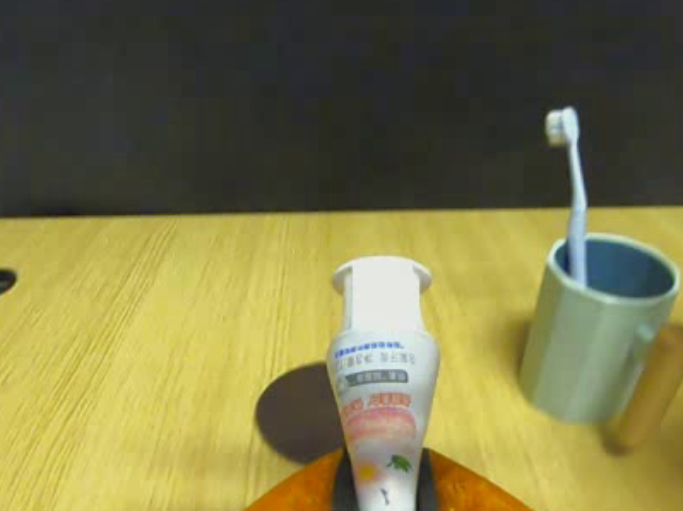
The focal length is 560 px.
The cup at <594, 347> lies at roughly 28.2 cm from the camera.
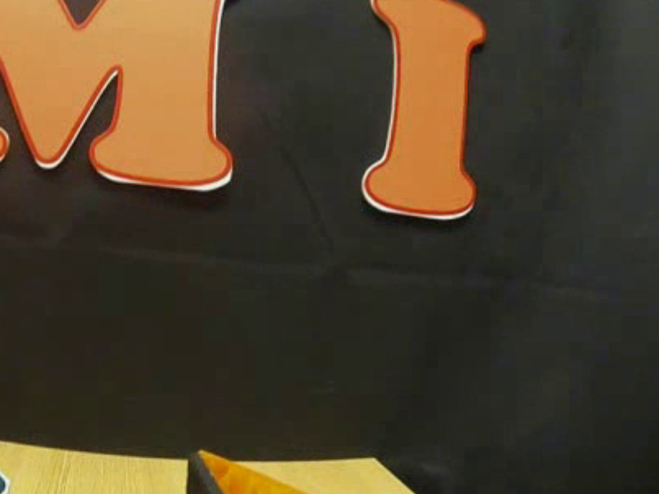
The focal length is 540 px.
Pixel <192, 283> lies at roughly 55.6 cm from the camera.
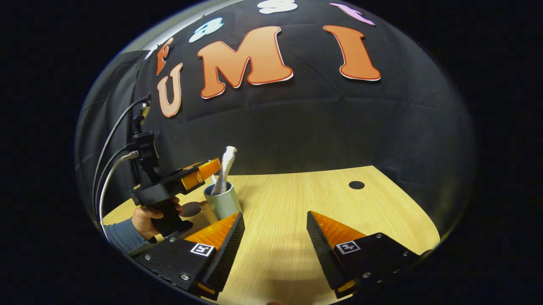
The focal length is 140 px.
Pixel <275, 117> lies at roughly 44.1 cm from the camera.
